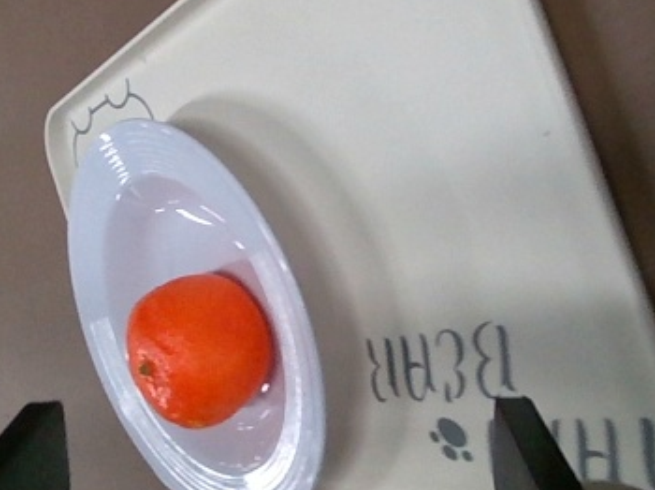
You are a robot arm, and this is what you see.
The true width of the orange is 70 mm.
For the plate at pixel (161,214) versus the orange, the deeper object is the plate.
